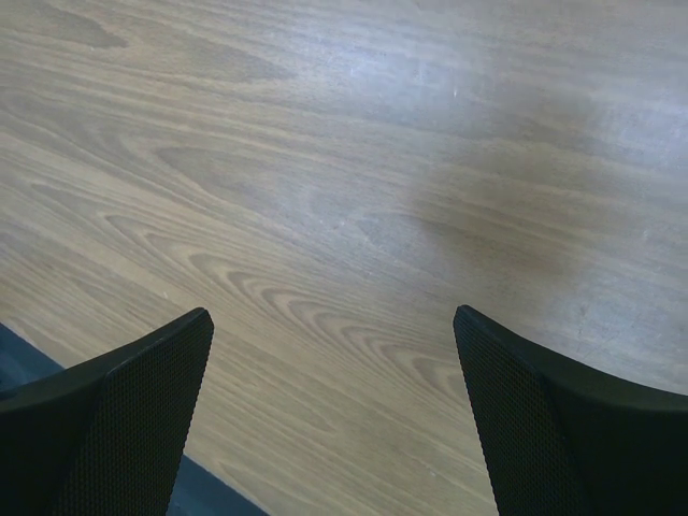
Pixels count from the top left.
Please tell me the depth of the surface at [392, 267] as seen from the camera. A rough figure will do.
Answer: Approximately 23 centimetres.
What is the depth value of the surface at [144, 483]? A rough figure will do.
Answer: I'd say 10 centimetres.
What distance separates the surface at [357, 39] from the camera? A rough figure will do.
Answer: About 21 centimetres from the camera.
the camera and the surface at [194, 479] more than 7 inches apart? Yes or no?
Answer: Yes.
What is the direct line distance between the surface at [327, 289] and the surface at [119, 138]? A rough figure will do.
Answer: ~19 centimetres
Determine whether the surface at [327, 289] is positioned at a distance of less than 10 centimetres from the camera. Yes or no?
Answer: No.
